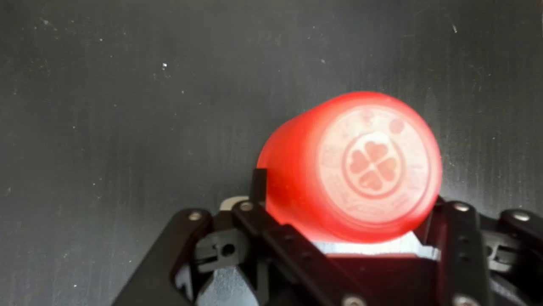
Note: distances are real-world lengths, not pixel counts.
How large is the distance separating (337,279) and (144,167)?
0.532ft

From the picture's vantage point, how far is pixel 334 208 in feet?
0.40

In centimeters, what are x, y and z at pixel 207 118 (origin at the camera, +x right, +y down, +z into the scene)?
(-4.5, -2.4, 21.1)

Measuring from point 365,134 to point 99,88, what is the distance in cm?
17.5

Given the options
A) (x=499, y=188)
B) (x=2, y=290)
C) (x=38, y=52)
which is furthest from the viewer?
(x=499, y=188)

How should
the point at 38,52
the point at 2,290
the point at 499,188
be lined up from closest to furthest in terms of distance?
1. the point at 2,290
2. the point at 38,52
3. the point at 499,188

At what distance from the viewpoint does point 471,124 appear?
23.6cm

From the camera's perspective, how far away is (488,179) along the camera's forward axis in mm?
231

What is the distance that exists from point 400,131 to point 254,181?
0.220 ft

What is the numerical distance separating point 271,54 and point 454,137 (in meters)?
0.15

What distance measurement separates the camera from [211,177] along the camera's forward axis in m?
0.21

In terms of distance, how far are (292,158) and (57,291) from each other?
0.17 metres

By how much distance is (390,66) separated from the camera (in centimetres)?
23.4

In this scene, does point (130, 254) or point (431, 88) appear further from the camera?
point (431, 88)

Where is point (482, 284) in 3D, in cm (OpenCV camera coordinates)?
(5.0, 3.1, 7.5)

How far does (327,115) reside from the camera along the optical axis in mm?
127

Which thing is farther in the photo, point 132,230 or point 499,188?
point 499,188

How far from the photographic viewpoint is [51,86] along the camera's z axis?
202mm

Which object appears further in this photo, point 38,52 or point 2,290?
point 38,52

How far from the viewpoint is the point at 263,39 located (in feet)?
0.74

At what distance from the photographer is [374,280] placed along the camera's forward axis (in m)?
0.09

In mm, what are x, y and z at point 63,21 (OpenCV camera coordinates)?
(-140, -88, 208)

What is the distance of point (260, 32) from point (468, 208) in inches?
6.80
